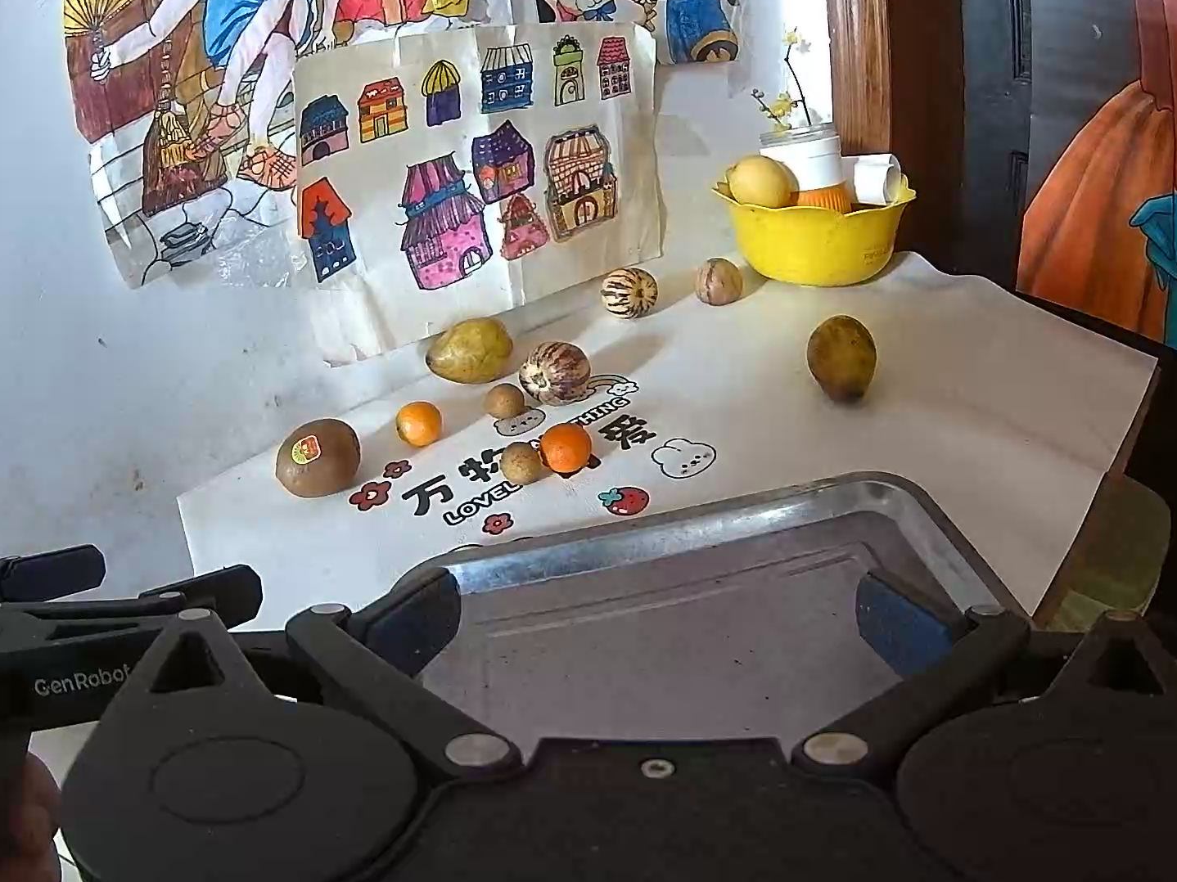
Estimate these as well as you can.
If you stood beside the camera facing the same way as the lens, which side is the yellow bowl @ (x=794, y=245) on, left or right?
right
If you cut the picture in two and binned the half without the yellow bowl @ (x=794, y=245), which half, right or left, did you bin?
left
